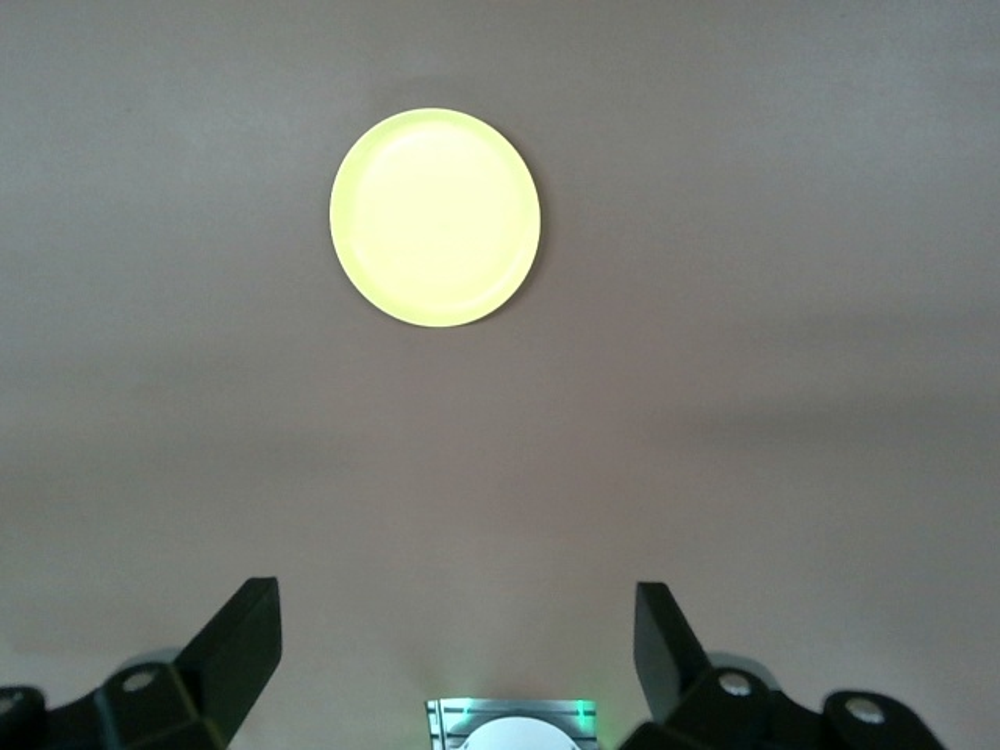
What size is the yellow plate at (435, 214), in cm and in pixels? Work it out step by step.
Physical span ≈ 18.6 cm
Edge pixels: (435, 110), (435, 325)
Span in the image = 325 - 110 = 215 px
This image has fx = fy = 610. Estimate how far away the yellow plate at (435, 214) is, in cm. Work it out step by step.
Depth = focal length · physical span / span in the image = 610 · 18.6 / 215 = 52.8 cm
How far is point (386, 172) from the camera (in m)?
0.531
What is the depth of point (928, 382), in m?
0.550
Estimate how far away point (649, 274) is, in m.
0.543
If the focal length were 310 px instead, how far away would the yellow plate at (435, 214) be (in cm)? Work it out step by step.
Depth = focal length · physical span / span in the image = 310 · 18.6 / 215 = 26.8 cm
